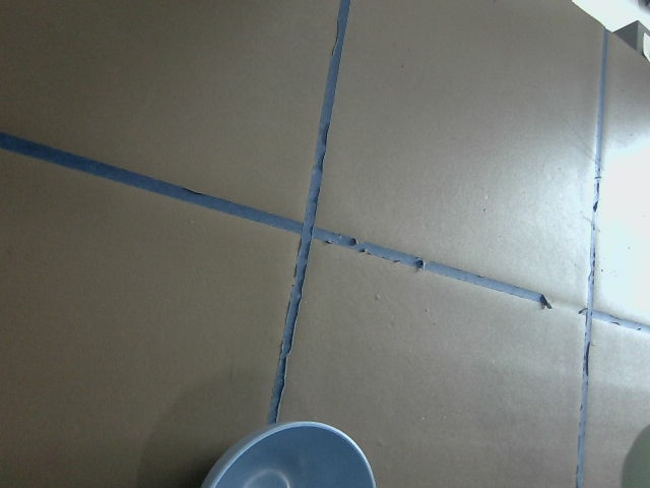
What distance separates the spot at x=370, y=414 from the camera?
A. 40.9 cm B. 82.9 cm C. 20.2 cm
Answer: A
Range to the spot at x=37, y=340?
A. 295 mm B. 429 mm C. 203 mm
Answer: A
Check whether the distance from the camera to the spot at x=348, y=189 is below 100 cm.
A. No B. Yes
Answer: B
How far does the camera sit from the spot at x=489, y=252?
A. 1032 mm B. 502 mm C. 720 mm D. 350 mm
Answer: B
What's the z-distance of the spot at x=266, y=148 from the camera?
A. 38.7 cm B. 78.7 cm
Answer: A
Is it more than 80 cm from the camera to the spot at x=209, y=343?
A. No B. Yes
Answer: A
